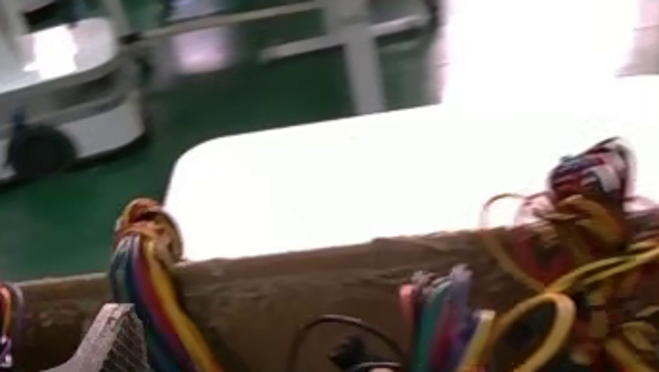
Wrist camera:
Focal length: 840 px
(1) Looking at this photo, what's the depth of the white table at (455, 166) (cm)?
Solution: 86.2 centimeters.
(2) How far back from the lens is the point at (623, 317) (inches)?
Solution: 10.7 inches.
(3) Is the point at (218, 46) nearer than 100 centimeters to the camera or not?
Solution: No.
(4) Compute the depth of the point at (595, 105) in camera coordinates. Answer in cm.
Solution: 92.2 centimeters.
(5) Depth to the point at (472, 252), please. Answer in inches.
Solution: 12.0 inches.
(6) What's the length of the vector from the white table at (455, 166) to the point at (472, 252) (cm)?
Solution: 56.5 centimeters.
